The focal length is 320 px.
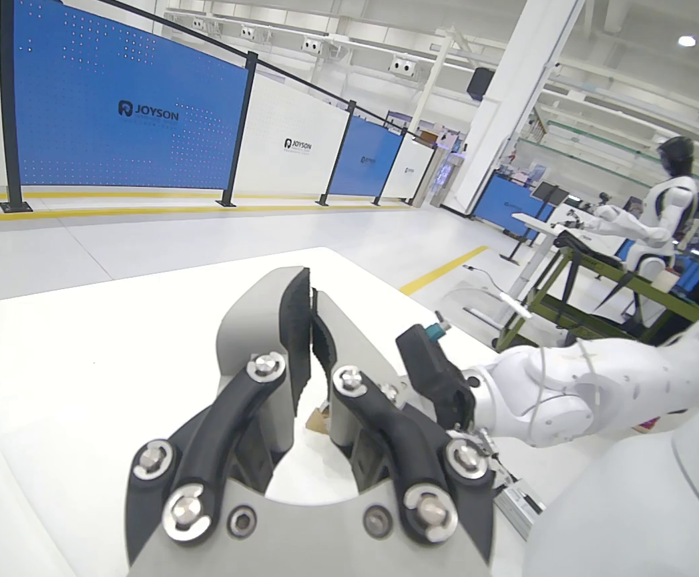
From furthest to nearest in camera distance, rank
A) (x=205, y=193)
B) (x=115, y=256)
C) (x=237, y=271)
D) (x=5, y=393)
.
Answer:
(x=205, y=193)
(x=115, y=256)
(x=237, y=271)
(x=5, y=393)

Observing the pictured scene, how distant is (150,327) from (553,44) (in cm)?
373.6

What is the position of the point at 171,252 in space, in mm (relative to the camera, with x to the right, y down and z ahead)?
(-1001, -207, 1716)

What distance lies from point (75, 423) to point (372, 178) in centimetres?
446.1

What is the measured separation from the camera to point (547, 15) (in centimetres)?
270.7

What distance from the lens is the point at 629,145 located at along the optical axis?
500.9 cm

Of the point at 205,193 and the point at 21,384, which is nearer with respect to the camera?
the point at 21,384

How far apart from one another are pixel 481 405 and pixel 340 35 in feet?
22.98

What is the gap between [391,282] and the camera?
257.7 centimetres

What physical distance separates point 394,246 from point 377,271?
76.6cm

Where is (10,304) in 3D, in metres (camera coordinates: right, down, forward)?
(-0.455, 0.021, 0.369)

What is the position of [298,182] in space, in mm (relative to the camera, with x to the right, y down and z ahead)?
(-542, -1116, 3352)

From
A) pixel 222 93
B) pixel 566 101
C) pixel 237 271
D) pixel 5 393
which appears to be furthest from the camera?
pixel 566 101

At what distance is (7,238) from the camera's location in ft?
4.19

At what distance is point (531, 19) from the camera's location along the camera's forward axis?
2.79 metres

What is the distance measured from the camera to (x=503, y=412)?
13.66 inches

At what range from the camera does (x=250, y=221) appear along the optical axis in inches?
98.34

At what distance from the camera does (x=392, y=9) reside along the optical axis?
17.106 feet

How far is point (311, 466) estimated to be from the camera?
0.35m

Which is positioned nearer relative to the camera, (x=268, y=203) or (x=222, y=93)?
(x=222, y=93)

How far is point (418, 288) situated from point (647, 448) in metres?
2.39

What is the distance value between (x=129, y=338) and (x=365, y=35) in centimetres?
683.9

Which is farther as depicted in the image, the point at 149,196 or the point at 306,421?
the point at 149,196
